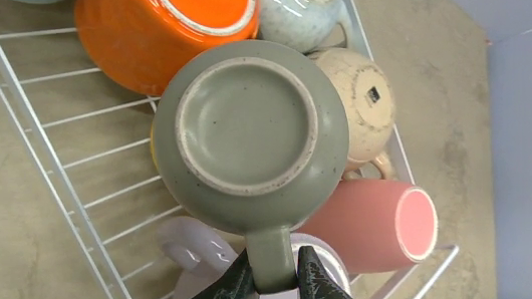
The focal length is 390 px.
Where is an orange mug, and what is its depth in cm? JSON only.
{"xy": [158, 4], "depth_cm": 19.5}
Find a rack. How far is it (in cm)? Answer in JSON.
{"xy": [81, 125], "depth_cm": 28.3}
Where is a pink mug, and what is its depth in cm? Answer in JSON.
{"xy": [378, 223], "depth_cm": 28.4}
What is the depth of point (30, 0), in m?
0.23
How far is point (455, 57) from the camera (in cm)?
70.2
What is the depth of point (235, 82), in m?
0.11
